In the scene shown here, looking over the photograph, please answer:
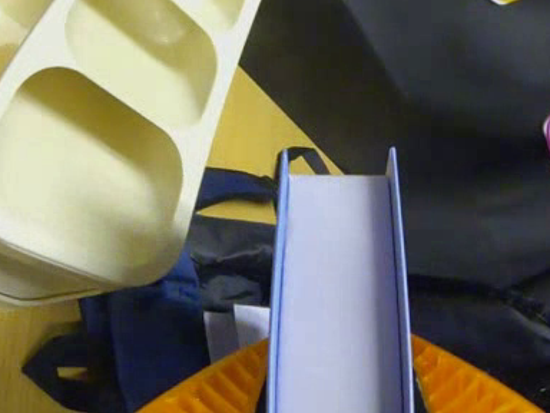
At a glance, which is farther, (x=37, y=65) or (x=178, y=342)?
(x=178, y=342)

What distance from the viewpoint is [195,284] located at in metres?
0.338

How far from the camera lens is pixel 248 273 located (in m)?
0.382

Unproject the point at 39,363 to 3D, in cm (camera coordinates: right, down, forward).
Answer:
(-14.5, 11.1, 23.6)

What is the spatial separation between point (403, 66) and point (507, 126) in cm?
21.3

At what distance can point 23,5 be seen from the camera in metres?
0.261

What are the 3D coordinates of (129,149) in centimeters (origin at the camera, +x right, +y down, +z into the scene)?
(-6.4, -2.6, 18.9)

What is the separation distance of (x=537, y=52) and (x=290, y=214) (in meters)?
0.559

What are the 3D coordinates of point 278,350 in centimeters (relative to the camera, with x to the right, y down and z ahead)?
(0.0, 4.5, 11.9)

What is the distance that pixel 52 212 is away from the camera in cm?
15.3

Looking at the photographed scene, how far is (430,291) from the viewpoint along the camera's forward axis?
0.315 meters

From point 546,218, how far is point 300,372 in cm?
79.3

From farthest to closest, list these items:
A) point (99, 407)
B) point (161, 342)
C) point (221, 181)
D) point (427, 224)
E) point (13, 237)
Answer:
point (427, 224), point (221, 181), point (161, 342), point (99, 407), point (13, 237)

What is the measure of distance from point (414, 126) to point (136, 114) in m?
0.540

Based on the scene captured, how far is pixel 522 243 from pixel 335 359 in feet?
2.623

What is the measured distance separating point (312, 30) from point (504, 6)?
0.248m

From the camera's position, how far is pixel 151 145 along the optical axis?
189 mm

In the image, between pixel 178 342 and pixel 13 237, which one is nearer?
pixel 13 237

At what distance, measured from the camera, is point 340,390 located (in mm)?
110

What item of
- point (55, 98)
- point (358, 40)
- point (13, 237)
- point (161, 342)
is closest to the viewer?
point (13, 237)

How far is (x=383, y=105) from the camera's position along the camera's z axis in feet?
2.005

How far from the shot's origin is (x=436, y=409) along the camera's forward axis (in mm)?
98
